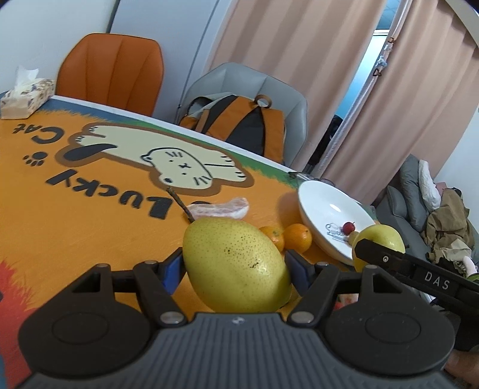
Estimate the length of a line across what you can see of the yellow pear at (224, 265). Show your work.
Real size ~ 5.8 cm
Endpoints: (184, 265), (286, 265)
Apparent size = 286 - 184 = 102 px
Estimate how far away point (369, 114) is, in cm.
135.6
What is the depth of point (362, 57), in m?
1.136
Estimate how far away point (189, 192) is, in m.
0.314
